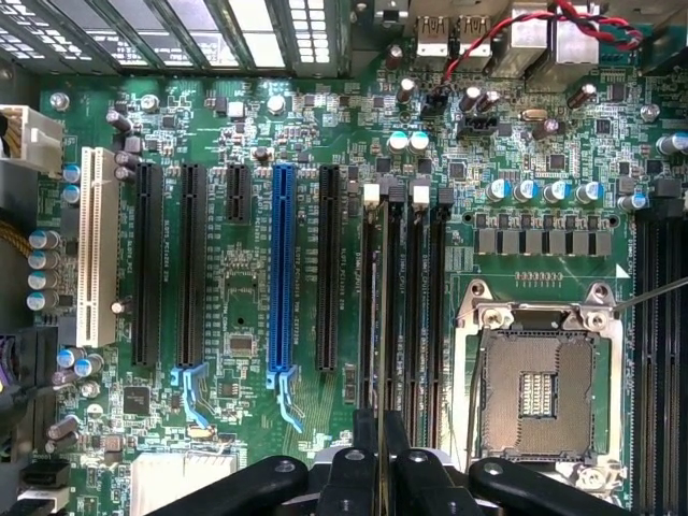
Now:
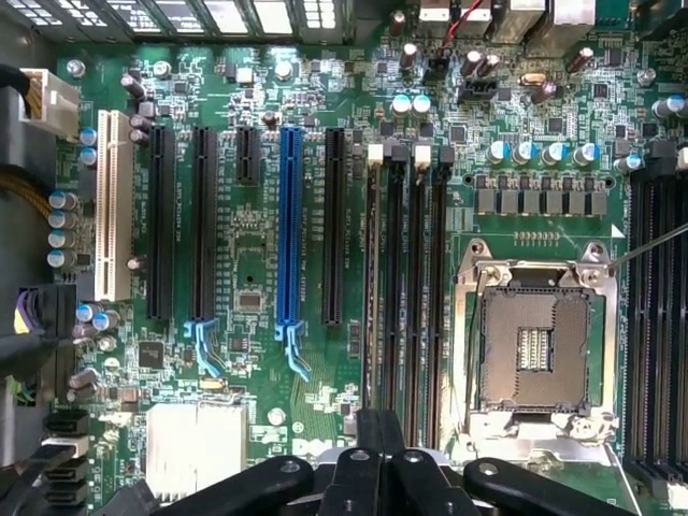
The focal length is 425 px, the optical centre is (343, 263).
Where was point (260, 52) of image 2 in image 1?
[252, 85]
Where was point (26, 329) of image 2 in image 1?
[1, 386]
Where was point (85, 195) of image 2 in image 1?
[68, 233]
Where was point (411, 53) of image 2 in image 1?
[408, 88]
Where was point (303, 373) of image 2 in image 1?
[296, 423]
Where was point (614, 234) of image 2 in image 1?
[619, 275]
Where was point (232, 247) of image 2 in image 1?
[222, 288]
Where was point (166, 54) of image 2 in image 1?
[154, 87]
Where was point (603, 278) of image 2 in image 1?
[608, 321]
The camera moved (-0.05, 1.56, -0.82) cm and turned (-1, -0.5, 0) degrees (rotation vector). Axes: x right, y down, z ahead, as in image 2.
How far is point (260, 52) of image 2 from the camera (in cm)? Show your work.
Same point in image 1: (252, 85)
Lens distortion: small
With the camera's turn undone = (252, 85) rotated by (1, 0.5, 0) degrees = (255, 77)
Disparity in y = 77 - 52 = 25 px
Pixels from centre = 77 - 263 = -186 px
Depth = (focal length × move down - pixels from centre × move ahead) / disparity = (425 × 1.56 - (-186) × (-0.82)) / 25 = (663 - 152.52) / 25 = 510.48 / 25 = 20.4 cm
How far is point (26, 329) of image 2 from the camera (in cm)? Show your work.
Same point in image 1: (1, 386)
Lens distortion: small
With the camera's turn undone = (1, 386) rotated by (1, 0.5, 0) degrees = (9, 377)
Disparity in y = 377 - 329 = 48 px
Pixels from centre = 377 - 263 = 114 px
Depth = (focal length × move down - pixels from centre × move ahead) / disparity = (425 × 1.56 - 114 × (-0.82)) / 48 = (663 - (-93.48)) / 48 = 756.48 / 48 = 15.8 cm
